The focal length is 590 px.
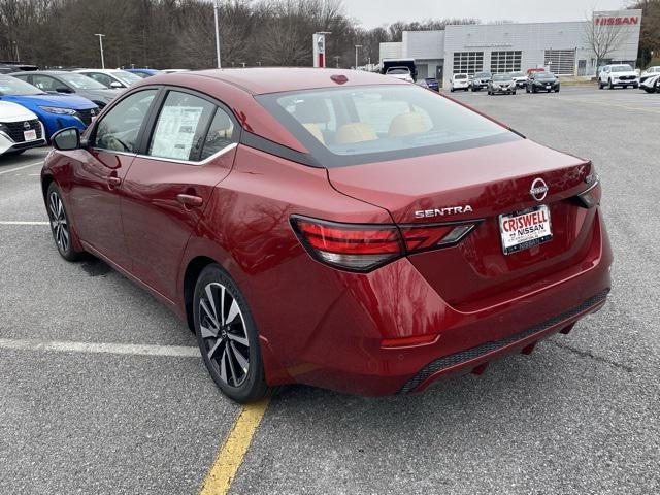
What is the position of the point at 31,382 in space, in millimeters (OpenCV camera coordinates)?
(-1657, 747, 3266)

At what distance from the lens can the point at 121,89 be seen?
17.7 meters

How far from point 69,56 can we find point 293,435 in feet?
250

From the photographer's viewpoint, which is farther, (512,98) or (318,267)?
(512,98)

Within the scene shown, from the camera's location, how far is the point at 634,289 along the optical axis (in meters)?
4.26

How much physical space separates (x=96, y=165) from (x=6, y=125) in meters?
8.24

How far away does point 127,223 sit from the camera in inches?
144

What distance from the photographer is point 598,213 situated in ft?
9.53

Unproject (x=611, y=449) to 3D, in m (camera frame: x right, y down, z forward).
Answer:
(1.21, 0.87, 2.53)

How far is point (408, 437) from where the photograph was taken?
2664 mm

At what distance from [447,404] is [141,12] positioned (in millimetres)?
86673

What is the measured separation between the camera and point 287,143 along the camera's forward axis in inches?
103

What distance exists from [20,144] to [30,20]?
7248 centimetres

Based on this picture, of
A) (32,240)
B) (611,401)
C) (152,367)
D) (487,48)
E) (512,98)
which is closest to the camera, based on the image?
(611,401)

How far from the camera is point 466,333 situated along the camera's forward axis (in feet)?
7.57

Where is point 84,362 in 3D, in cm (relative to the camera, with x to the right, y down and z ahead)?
(-145, 68, 347)

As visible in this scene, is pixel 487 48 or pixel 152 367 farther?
pixel 487 48

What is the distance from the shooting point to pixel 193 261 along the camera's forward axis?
3.02 m

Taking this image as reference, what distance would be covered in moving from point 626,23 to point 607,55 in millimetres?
4128

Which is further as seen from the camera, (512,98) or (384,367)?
(512,98)

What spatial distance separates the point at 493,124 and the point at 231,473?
230 centimetres

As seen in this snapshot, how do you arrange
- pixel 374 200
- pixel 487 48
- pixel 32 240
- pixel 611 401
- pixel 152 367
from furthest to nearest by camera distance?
pixel 487 48
pixel 32 240
pixel 152 367
pixel 611 401
pixel 374 200

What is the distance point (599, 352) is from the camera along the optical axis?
3361 mm
